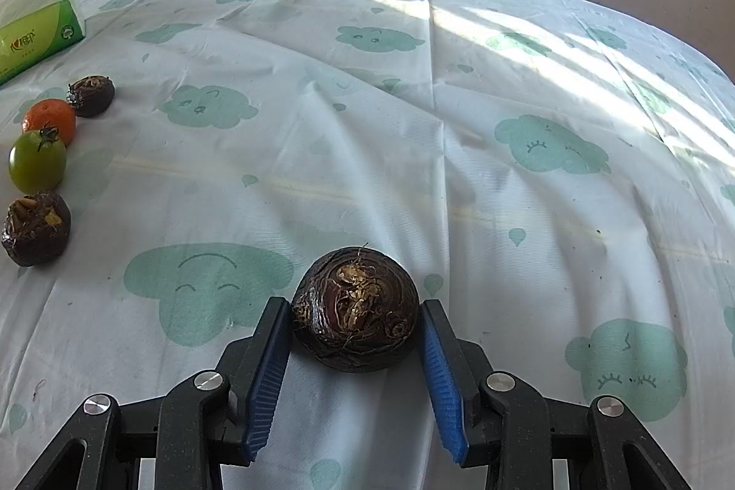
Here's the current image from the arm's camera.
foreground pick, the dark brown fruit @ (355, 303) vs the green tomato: dark brown fruit
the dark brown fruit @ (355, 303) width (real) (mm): 38
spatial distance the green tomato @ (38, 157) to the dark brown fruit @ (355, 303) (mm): 175
